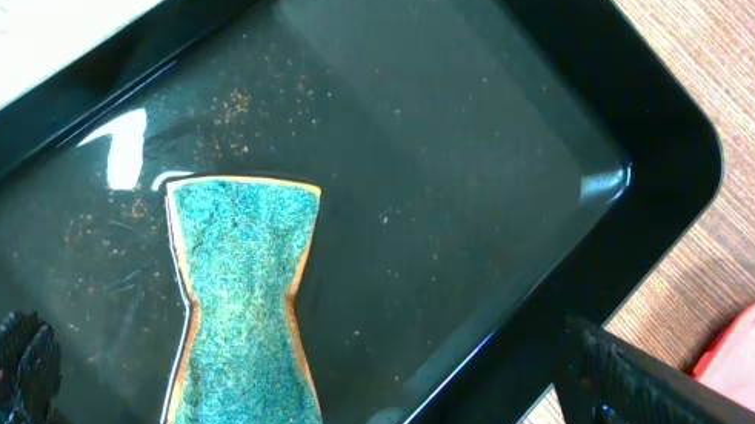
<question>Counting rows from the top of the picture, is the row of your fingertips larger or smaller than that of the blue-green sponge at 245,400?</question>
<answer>The row number is smaller for the fingertips.</answer>
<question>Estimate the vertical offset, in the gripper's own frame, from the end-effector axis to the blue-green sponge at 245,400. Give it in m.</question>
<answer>The up/down move of the end effector in its own frame that lines it up with the blue-green sponge at 245,400 is 0.066 metres down.</answer>
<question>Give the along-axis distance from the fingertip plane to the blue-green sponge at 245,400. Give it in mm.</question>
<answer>Looks like 41 millimetres.</answer>
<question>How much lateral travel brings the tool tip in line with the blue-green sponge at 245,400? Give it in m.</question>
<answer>Roughly 0.018 metres left for the blue-green sponge at 245,400.</answer>
